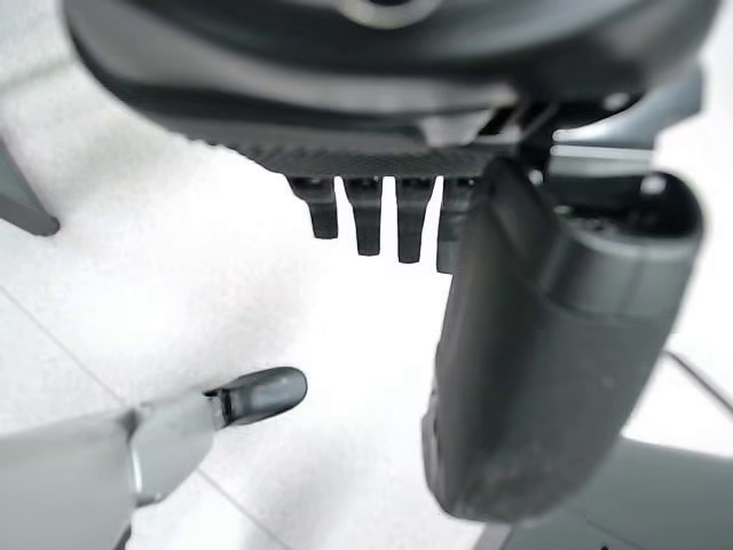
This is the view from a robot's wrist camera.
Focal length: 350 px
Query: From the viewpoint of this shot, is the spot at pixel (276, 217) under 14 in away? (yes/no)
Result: no
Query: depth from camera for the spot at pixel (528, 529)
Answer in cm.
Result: 46.7
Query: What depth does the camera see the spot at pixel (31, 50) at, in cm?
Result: 52.1
